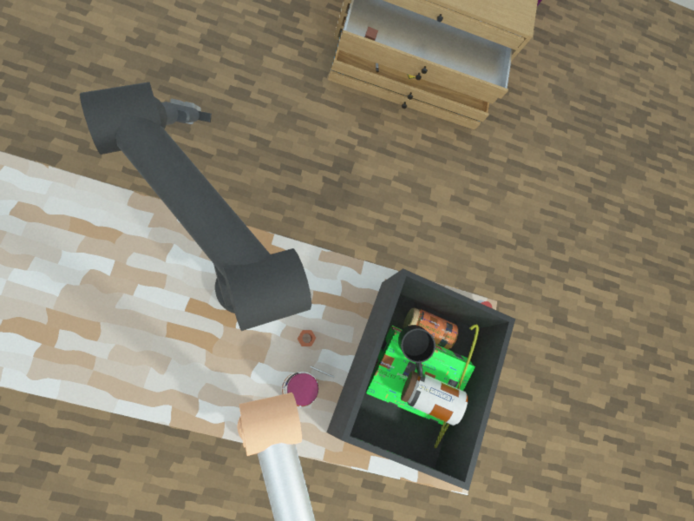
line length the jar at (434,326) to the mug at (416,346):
0.3 feet
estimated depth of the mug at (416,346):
3.8 feet
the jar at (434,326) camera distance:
4.0 feet
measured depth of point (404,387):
3.7 feet
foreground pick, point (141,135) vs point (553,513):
point (141,135)
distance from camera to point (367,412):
4.0 feet
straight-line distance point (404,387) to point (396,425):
0.5 feet
